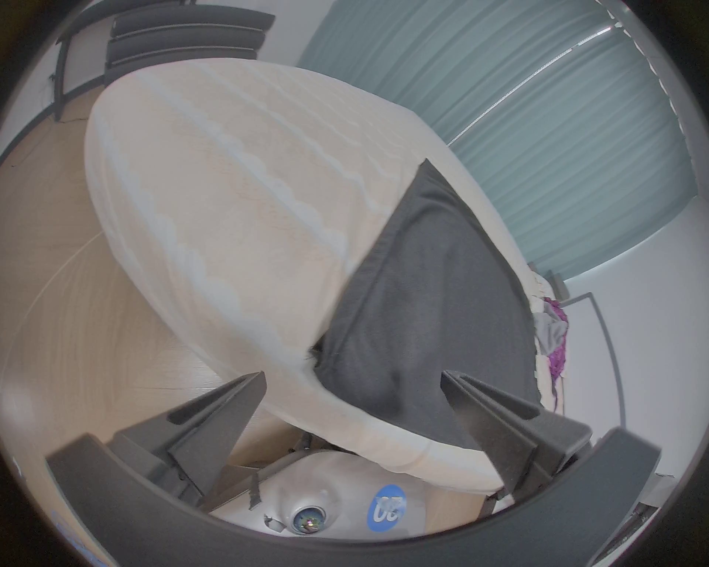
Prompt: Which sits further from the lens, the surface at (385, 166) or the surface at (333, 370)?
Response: It would be the surface at (385, 166).

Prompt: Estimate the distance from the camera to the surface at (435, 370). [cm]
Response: 14.2 cm, roughly.

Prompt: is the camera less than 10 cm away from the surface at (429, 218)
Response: nope

